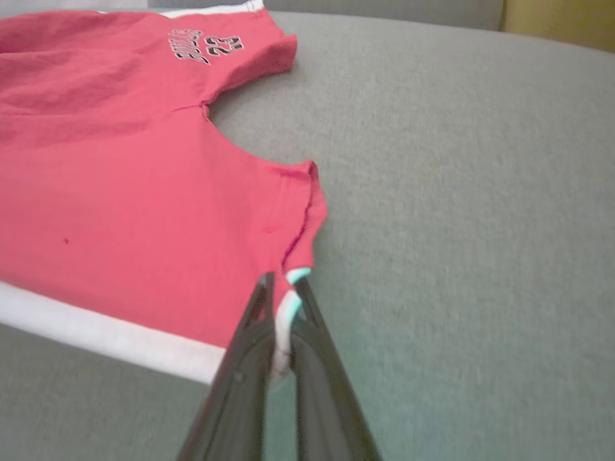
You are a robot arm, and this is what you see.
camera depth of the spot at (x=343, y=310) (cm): 19
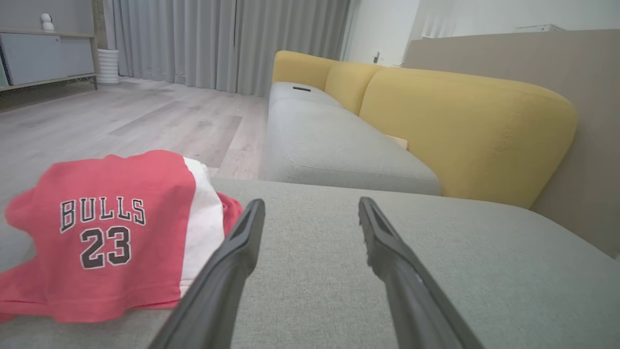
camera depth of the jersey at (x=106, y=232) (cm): 19
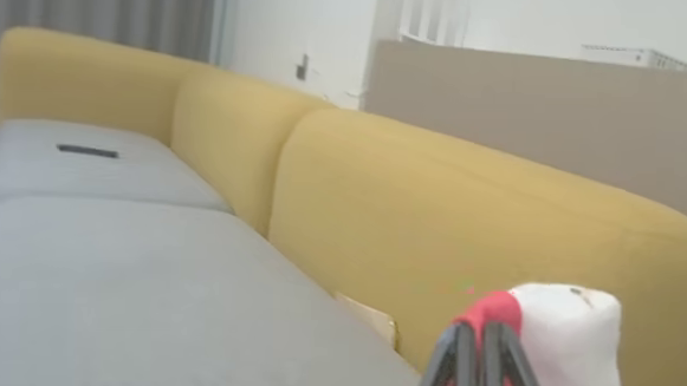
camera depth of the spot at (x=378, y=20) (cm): 191
